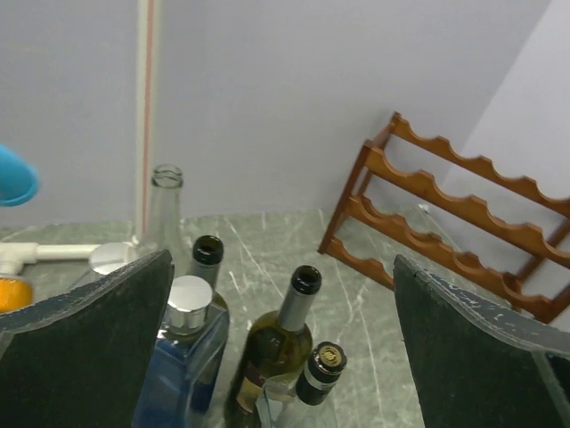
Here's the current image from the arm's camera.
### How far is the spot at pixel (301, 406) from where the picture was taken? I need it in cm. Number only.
33.1

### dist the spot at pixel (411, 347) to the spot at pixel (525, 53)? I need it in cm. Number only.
96.8

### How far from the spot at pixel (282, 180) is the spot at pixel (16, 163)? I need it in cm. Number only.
70.8

